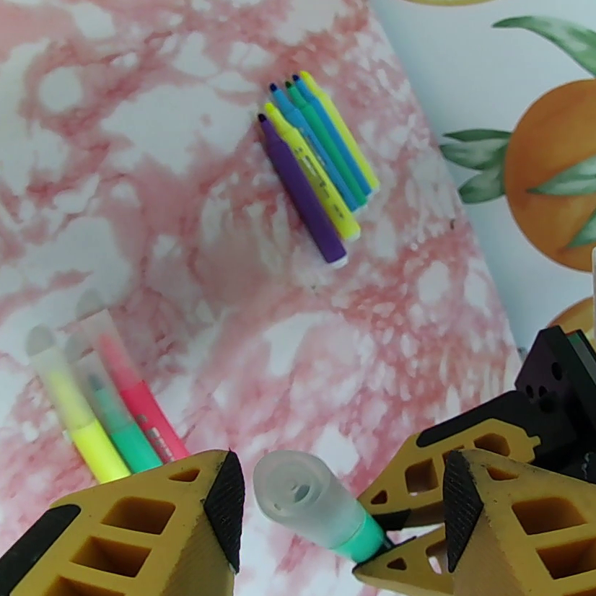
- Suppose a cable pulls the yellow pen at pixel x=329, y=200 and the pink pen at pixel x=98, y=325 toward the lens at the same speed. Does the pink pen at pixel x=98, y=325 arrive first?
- yes
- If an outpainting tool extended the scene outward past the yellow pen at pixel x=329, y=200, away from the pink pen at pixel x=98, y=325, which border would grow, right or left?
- right
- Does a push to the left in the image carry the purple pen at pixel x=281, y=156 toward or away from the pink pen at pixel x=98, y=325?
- toward
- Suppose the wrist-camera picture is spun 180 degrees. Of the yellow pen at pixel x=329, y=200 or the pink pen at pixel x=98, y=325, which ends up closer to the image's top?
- the pink pen
